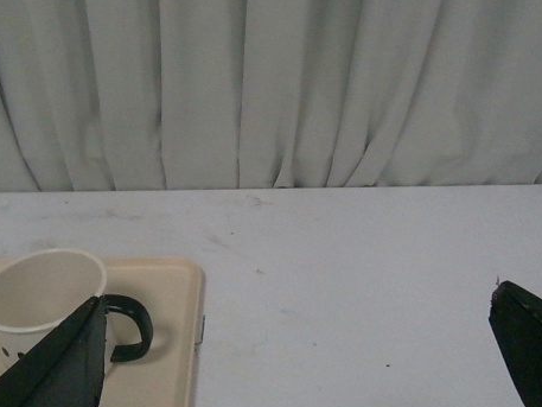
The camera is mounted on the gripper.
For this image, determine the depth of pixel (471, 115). approx. 598 mm
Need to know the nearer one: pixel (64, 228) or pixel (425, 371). pixel (425, 371)
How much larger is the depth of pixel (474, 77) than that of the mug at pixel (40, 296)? approx. 170 mm
